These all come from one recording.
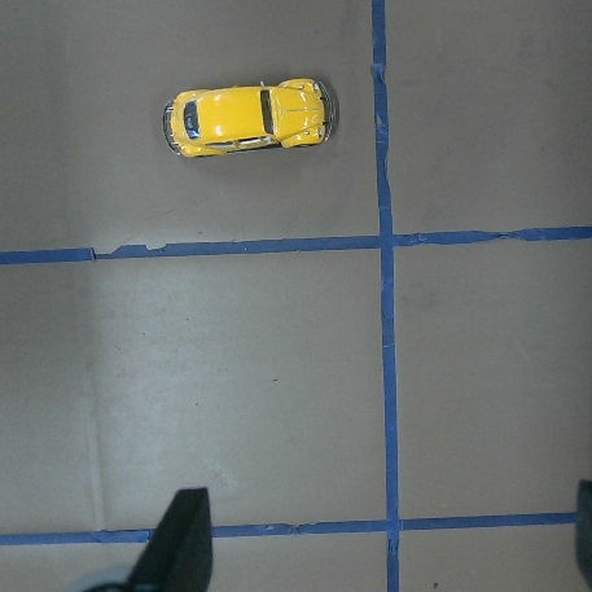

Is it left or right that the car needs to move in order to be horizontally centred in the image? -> Right.
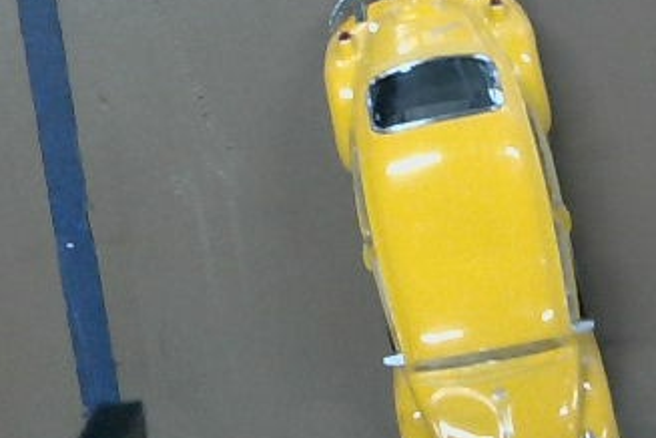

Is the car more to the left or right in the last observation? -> Right.
